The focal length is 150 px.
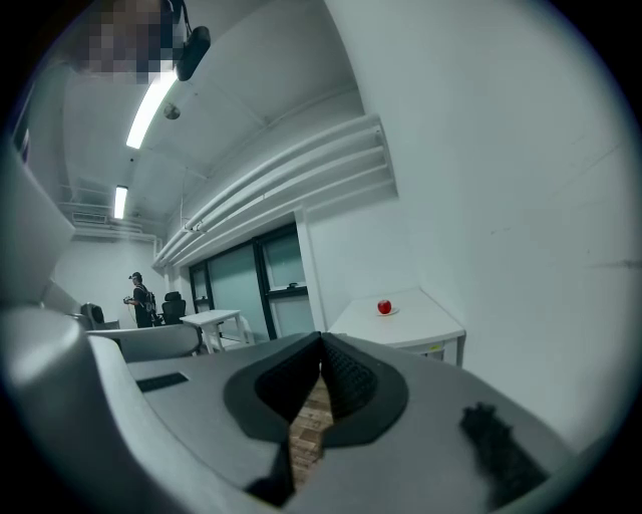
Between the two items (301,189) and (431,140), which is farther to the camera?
(301,189)

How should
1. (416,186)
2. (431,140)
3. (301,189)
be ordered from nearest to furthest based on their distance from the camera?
(431,140)
(416,186)
(301,189)

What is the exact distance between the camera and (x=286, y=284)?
2.081 metres

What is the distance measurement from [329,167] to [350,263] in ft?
3.191

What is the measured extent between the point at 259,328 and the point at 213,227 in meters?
1.802

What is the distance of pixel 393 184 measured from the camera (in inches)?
49.78

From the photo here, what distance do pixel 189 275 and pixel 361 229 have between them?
14.075 feet

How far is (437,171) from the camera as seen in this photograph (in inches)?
16.97

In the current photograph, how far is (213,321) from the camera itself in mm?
1499

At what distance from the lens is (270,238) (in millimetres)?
2115

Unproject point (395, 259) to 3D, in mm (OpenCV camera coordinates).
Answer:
(636, 23, 1251)

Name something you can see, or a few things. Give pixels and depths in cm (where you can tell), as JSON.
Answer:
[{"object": "apple", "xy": [383, 307], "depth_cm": 80.1}, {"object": "distant person", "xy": [137, 292]}]

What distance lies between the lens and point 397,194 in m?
1.250

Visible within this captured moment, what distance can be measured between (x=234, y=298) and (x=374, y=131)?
10.270ft

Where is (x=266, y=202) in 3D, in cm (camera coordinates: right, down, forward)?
(-70.4, -67.7, 174.9)

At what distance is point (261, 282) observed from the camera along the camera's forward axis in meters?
2.133

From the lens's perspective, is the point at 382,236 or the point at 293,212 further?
the point at 293,212

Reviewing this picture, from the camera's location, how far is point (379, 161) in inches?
51.79
